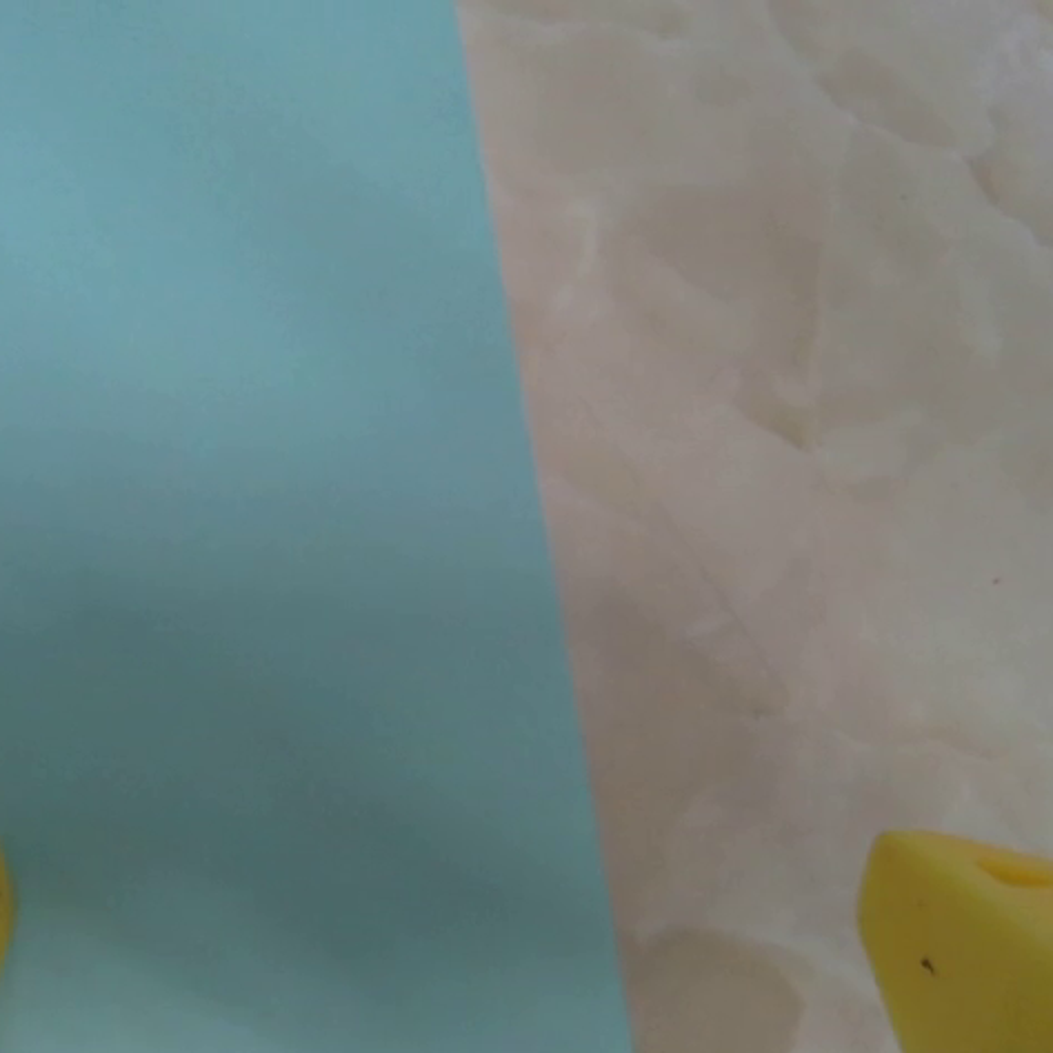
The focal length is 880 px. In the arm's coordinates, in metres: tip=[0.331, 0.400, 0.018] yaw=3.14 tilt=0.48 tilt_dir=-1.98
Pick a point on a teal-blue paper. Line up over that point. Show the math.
Teal-blue paper: at (132, 543)
Where the gripper would land: (418, 837)
Error right in the picture ≈ -0.033 m
Error up in the picture ≈ 0.036 m
Picture right, in the arm's axes = (cos(yaw), sin(yaw)) = (cos(3.14), sin(3.14)) = (-1.000, 0.002)
Picture up, in the arm's axes = (-sin(yaw), cos(yaw)) = (-0.002, -1.000)
Move = error right · picture right + error up · picture up = -0.033 · (-1.000, 0.002) + 0.036 · (-0.002, -1.000) = (0.033, -0.036) m
Goal = tip + move = (0.331, 0.400) + (0.033, -0.036) = (0.364, 0.364) m
Distance to move = √(0.033² + (-0.036)²) = 0.049 m
Lined up before the move (within 0.02 m)? 0.049 ≥ 0.02, so no
